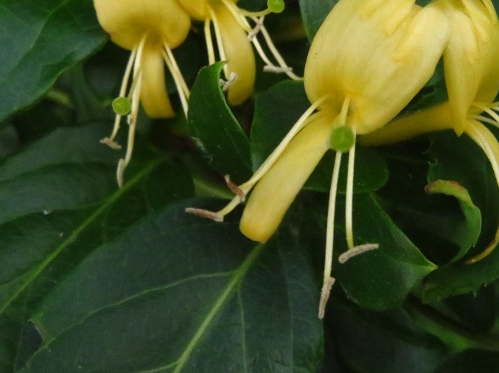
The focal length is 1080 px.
**Question:** At what distance from the camera does the brown anther @ [324, 296] appear?
**Answer:** Depth: 3.7 inches.

